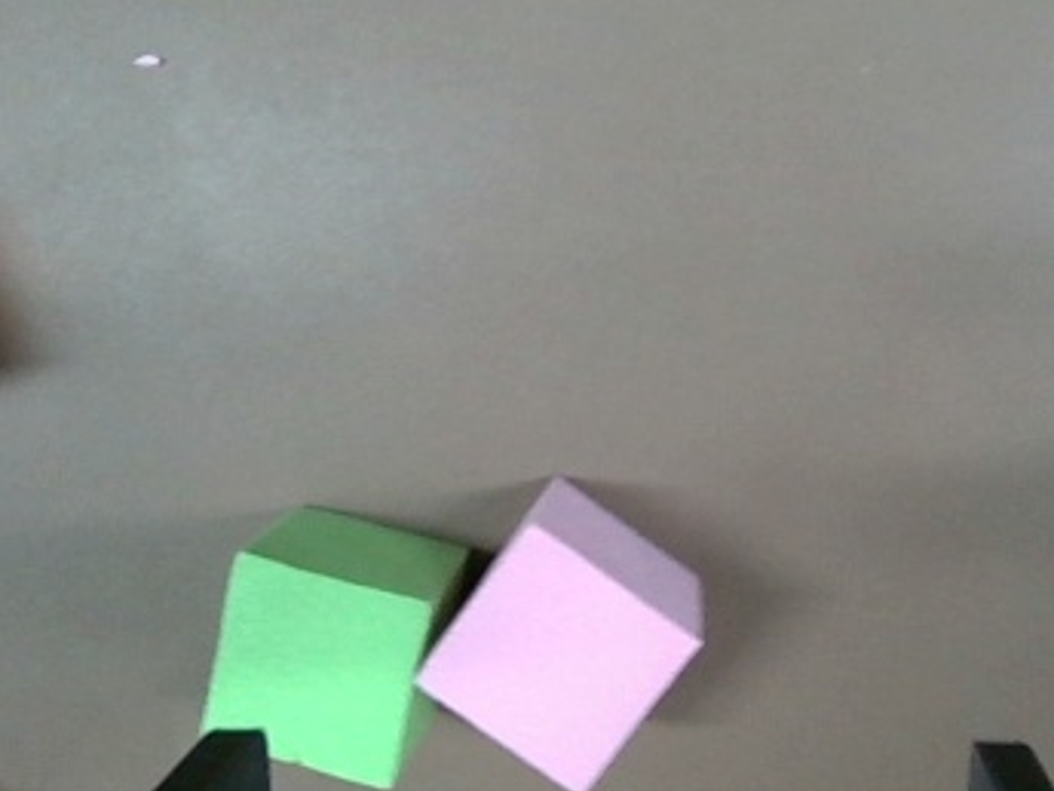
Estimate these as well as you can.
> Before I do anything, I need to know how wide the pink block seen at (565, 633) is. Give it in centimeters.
~6.0 cm
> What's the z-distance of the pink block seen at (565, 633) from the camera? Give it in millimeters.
~341 mm
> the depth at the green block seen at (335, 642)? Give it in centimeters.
~34.7 cm
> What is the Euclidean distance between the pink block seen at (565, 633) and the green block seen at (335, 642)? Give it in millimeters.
~69 mm
